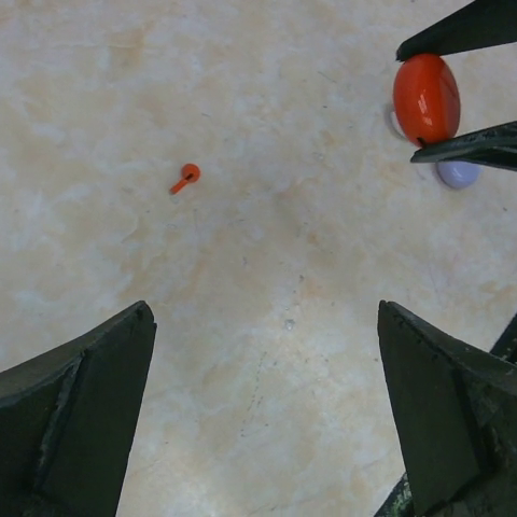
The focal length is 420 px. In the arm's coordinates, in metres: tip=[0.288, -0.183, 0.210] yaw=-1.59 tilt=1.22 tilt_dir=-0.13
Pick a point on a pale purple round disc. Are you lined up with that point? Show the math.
Pale purple round disc: at (458, 175)
Going straight down, the gripper lands at: (196, 363)
Offset right in the picture ≈ 0.272 m
Offset up in the picture ≈ 0.207 m
Picture right, in the arm's axes = (cos(yaw), sin(yaw)) = (cos(-1.59), sin(-1.59)) = (-0.019, -1.000)
Picture up, in the arm's axes = (-sin(yaw), cos(yaw)) = (1.000, -0.019)
Move = offset right × picture right + offset up × picture up = 0.272 × (-0.019, -1.000) + 0.207 × (1.000, -0.019) = (0.202, -0.276) m
Target = tip + move = (0.288, -0.183) + (0.202, -0.276) = (0.490, -0.459) m
Distance to move = √(0.202² + (-0.276)²) = 0.342 m
Lined up (within 0.02 m)? 0.342 ≥ 0.02, so no
